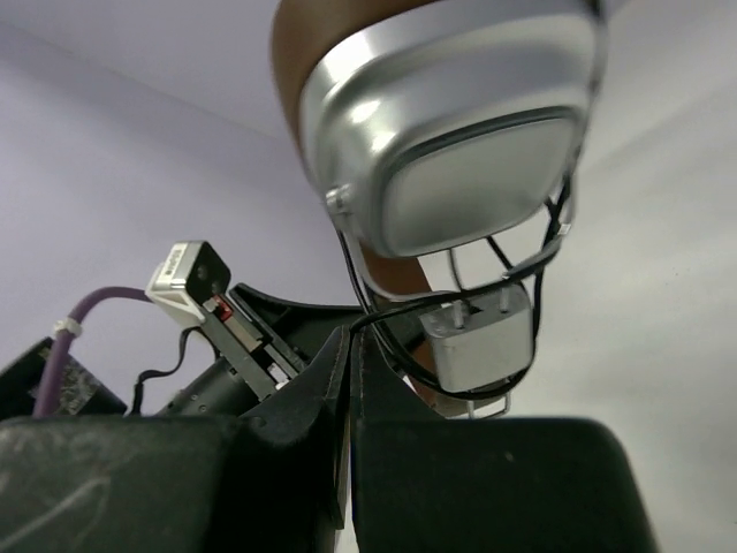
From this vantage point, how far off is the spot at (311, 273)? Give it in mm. The camera is 793 mm from the spot at (311, 273).
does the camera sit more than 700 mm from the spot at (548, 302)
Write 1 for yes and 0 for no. 0
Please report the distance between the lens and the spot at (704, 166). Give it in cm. 29.6 cm from the camera.
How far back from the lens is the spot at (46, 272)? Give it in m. Maybe 0.651 m.
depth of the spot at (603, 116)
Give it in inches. About 16.4 in from the camera.
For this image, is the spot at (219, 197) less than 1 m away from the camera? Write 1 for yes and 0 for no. 1
